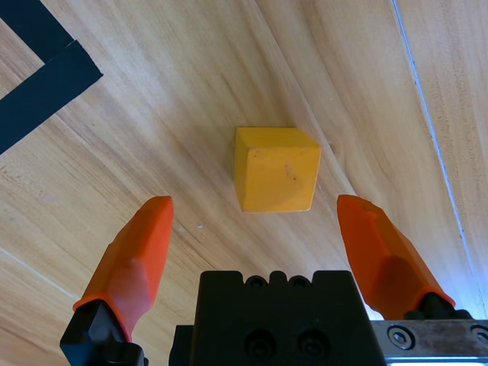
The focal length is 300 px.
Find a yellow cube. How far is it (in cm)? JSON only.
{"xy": [277, 159], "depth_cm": 15.5}
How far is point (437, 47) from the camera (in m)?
0.18
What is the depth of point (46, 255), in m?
0.20
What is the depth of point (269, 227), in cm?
22.4
